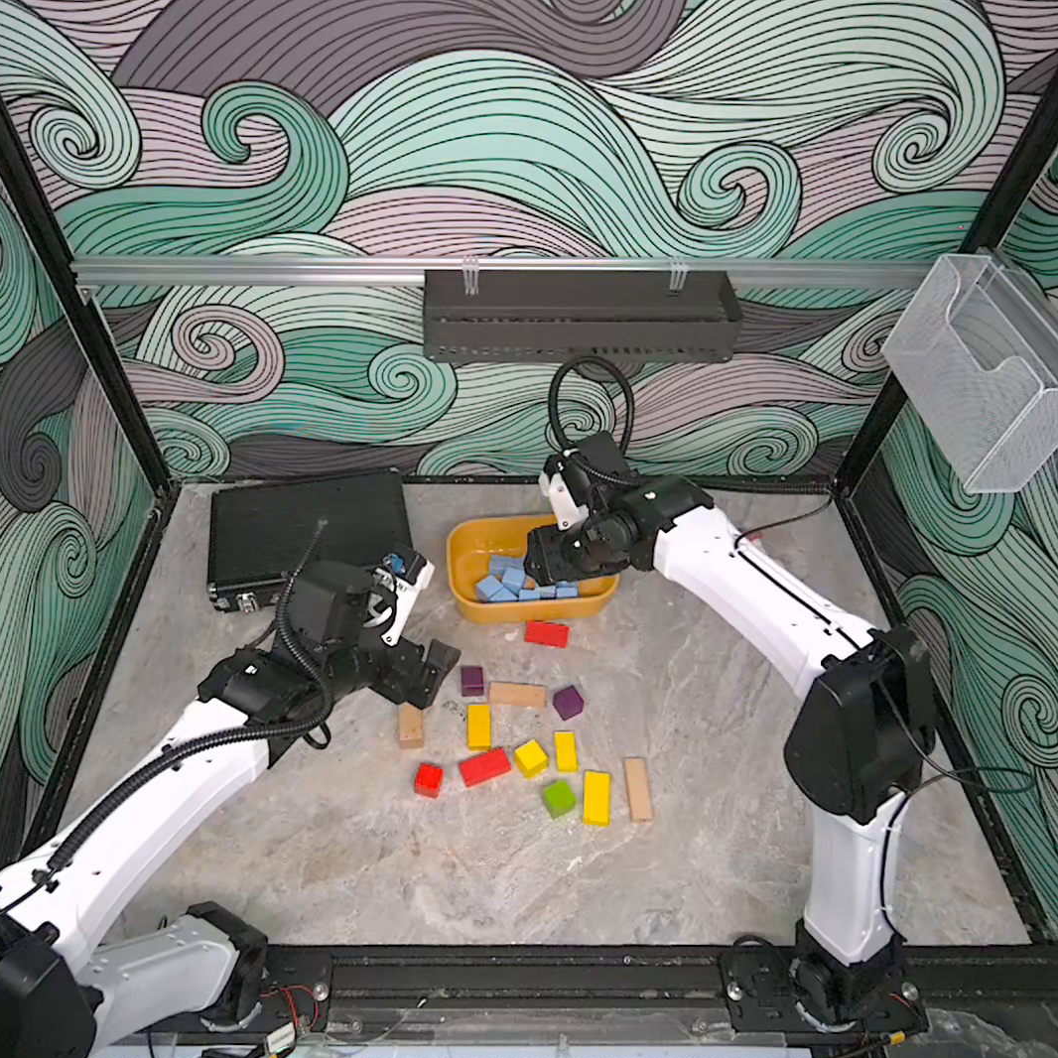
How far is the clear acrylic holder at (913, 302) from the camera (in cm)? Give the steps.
Actual size ≈ 14.4 cm
Opposite edges: (881, 350), (945, 254)
Apparent size = √((945 − 881)² + (350 − 254)²) = 115 px
Focal length ≈ 720 px
Distance = focal length × actual size / apparent size = 720 × 14.4 / 115 = 90.2 cm
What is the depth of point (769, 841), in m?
0.855
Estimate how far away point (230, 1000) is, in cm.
65.0
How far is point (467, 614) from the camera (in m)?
1.049
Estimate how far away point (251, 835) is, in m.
0.859
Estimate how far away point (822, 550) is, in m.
1.151
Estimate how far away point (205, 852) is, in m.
0.845
